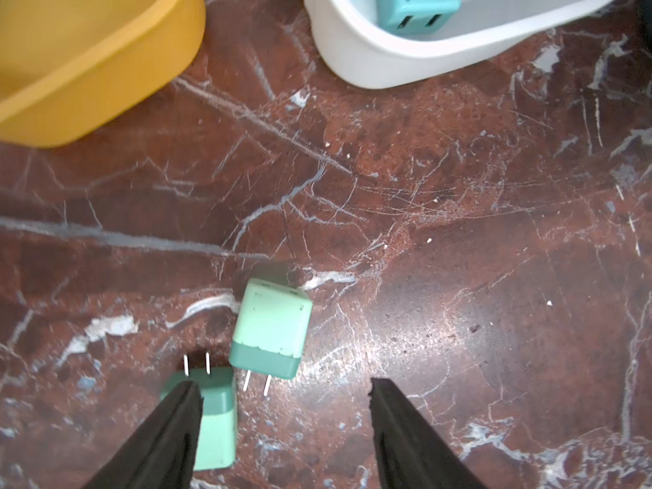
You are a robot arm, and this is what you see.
- pre-approach end effector alignment for the white bin at (508, 8): right 15 centimetres, up 13 centimetres
- the yellow bin at (21, 67) vertical offset from gripper line, gripper frame: up 9 centimetres
- fingertip-to-green plug at (276, 307) distance: 7 centimetres
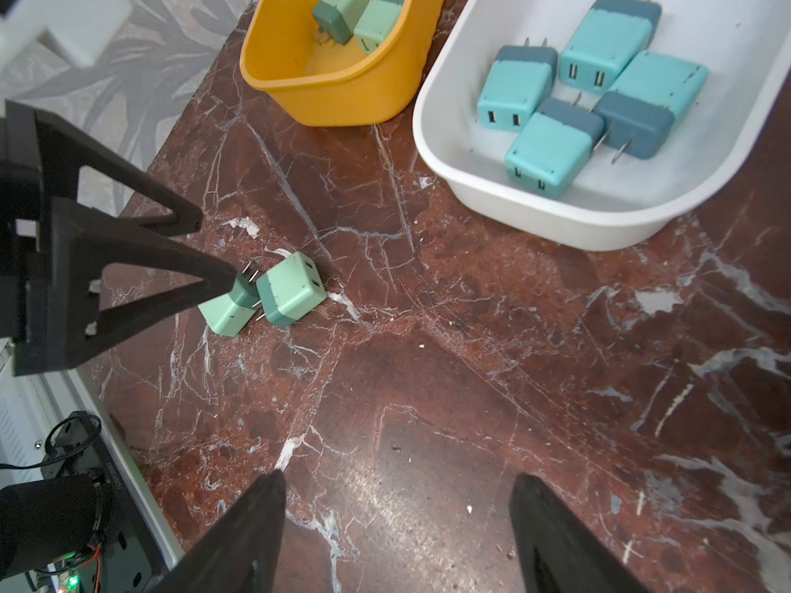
- pre-approach end effector alignment for the light blue plug at (550, 153): right 9 centimetres, up 7 centimetres
- the white storage box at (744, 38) vertical offset from gripper line, gripper frame: up 13 centimetres
